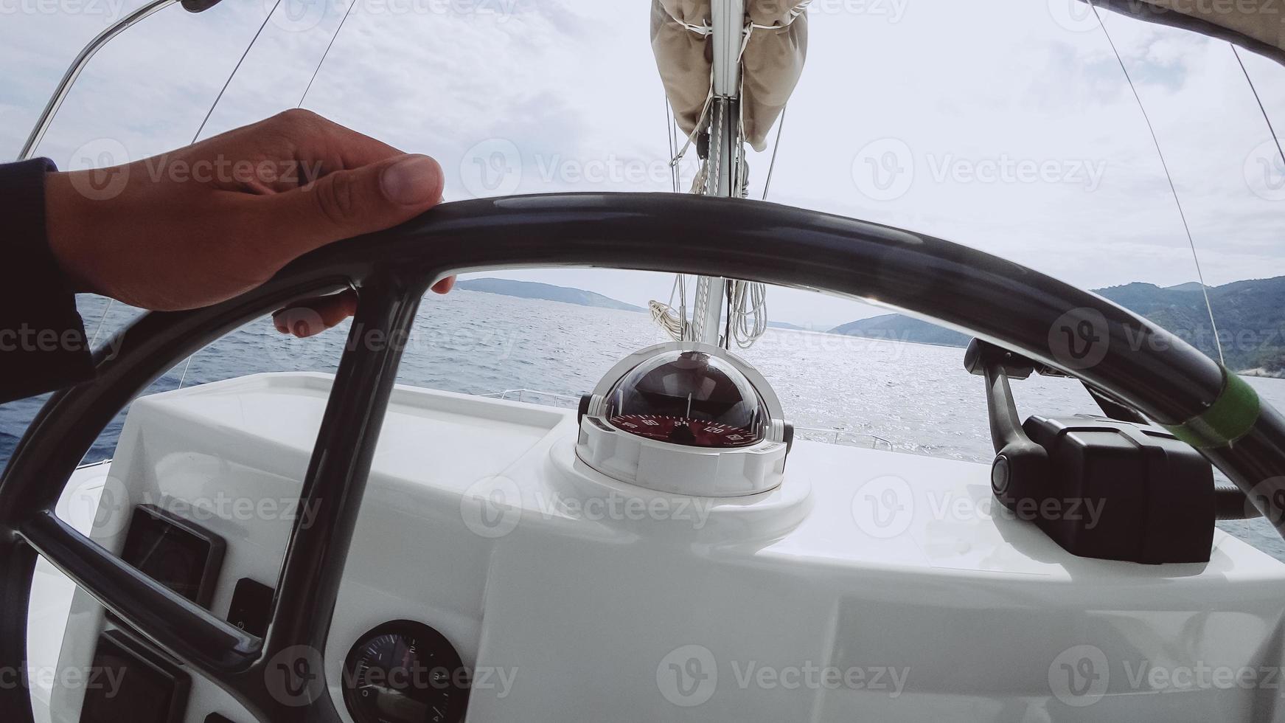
[request] Test: the white compass housing width greater than 70 mm? (yes/no)
[reply] yes
[request] For the log: distance between the white compass housing at column 686, row 422 and the black throttle lever at column 1008, row 423, in millimeters? Tell me briefly.
[reply] approx 248 mm
